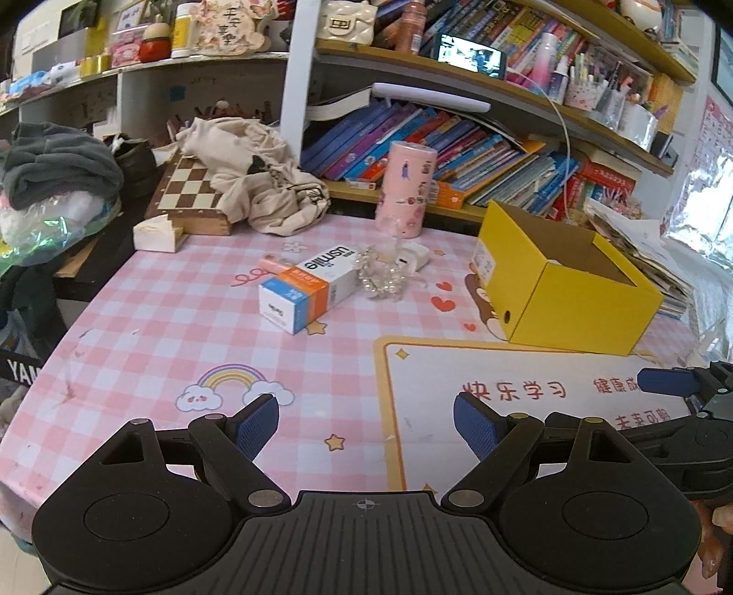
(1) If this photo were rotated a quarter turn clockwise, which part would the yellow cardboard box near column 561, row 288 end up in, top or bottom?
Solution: Bottom
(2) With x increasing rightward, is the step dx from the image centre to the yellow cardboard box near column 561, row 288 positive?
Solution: Yes
